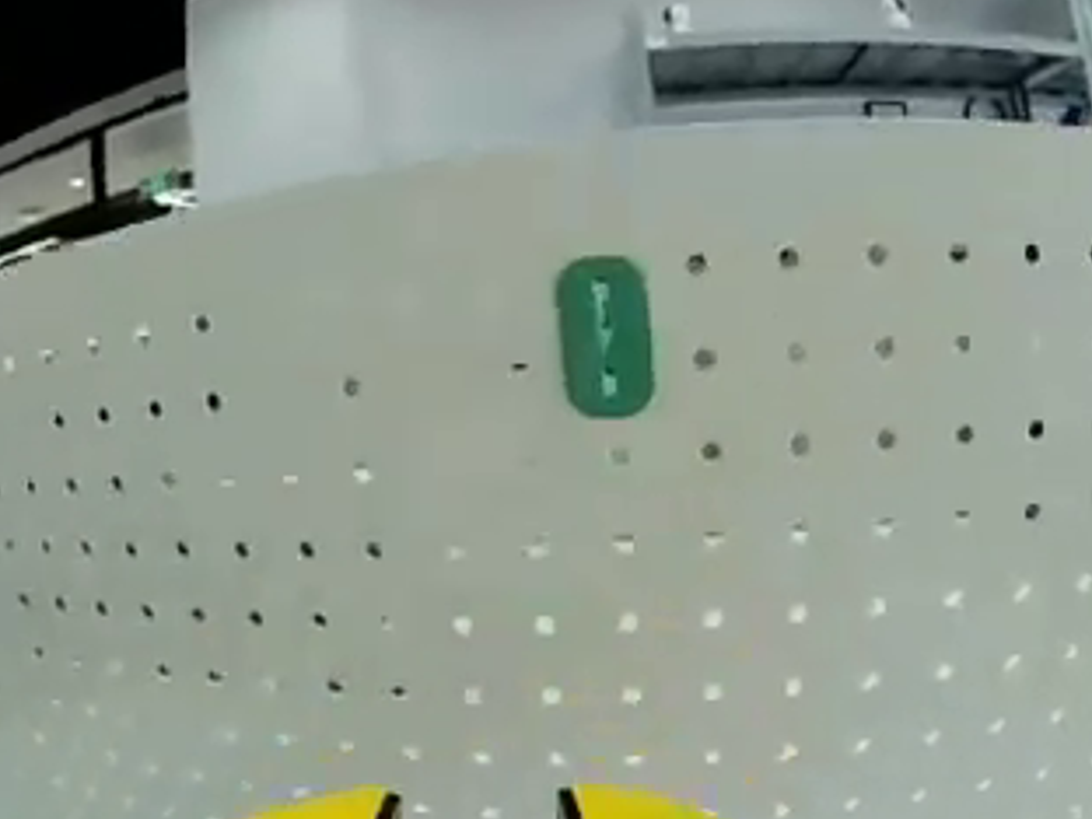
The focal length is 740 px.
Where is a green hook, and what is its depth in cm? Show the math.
Location: (603, 334)
Edge pixels: (597, 255), (613, 419)
Span in pixels = sqrt((613 - 597)^2 + (419 - 255)^2) = 165 px
Real span ≈ 4.6 cm
Distance = focal length * real span / span in pixels = 740 * 4.6 / 165 = 20.6 cm
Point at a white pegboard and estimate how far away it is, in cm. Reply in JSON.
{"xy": [852, 631], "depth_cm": 20.0}
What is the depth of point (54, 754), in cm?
30.2
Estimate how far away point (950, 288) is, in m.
0.173
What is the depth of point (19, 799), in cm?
32.4
